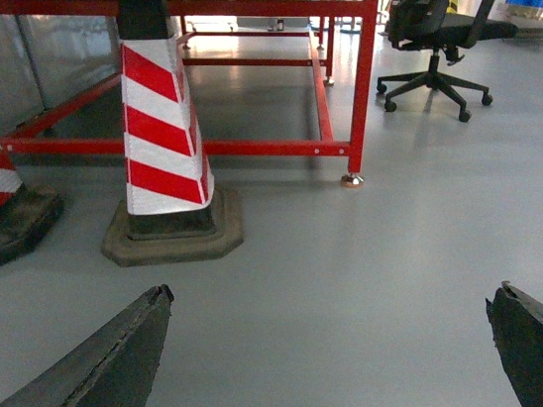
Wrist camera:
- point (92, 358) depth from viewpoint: 0.076 m
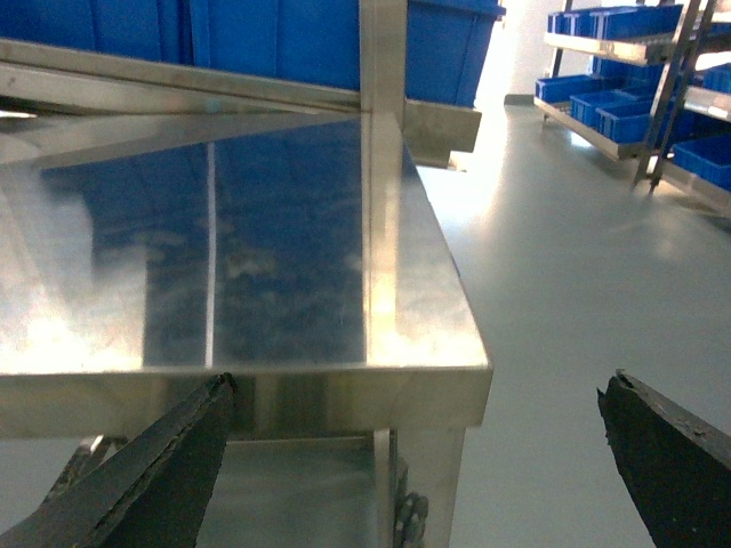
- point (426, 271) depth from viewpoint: 0.265 m
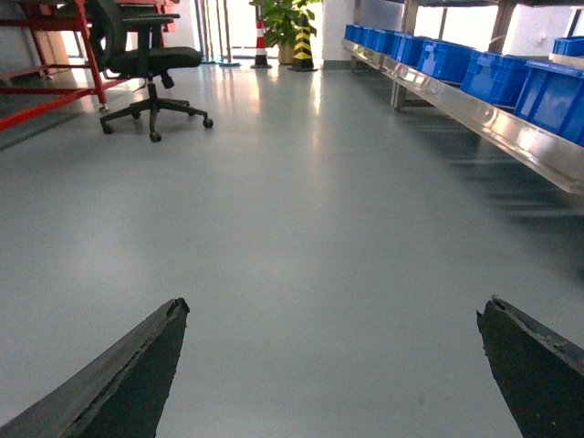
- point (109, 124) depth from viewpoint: 2.376 m
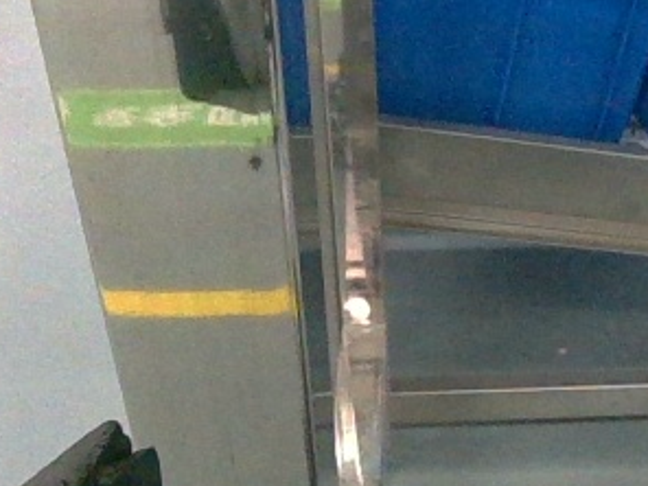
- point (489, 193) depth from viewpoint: 0.823 m
